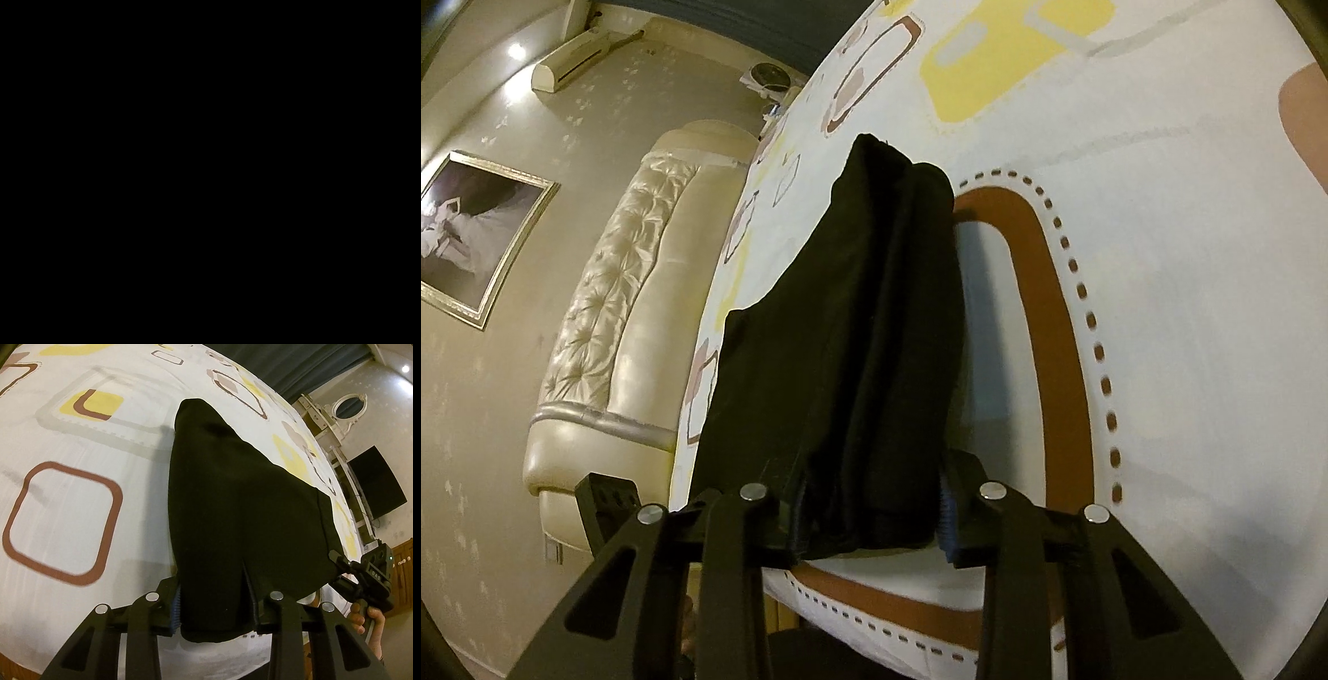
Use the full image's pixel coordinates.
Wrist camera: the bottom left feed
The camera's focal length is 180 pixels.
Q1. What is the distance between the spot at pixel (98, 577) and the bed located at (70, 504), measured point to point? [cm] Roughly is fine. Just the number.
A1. 7

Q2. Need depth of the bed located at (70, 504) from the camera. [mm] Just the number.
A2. 117

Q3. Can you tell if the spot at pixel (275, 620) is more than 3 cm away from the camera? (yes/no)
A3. Yes.

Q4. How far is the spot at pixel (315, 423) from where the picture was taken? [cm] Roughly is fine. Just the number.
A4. 200

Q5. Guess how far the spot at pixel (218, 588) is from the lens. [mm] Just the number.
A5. 91

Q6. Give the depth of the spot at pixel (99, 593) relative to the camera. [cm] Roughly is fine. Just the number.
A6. 10

